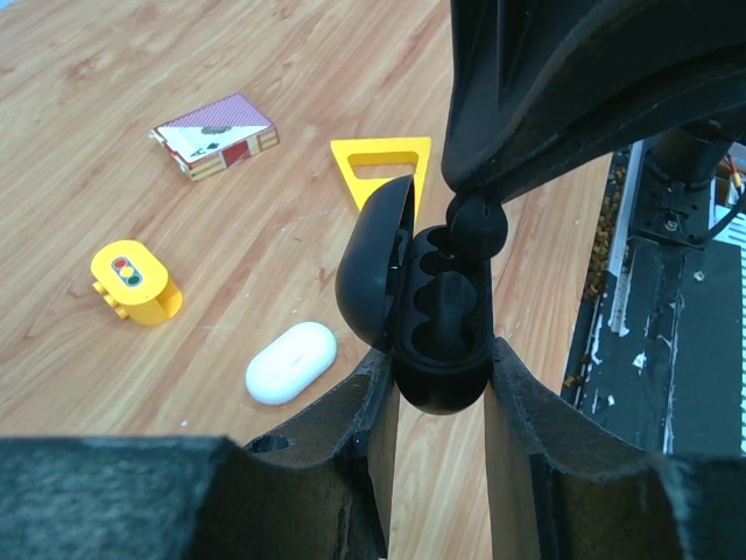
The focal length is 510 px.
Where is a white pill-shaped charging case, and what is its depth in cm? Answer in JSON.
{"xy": [286, 366], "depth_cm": 33.7}
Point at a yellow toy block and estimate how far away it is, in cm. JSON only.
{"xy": [135, 286], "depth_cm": 35.2}
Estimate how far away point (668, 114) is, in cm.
9.3
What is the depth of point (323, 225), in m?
0.436
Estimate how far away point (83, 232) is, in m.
0.411
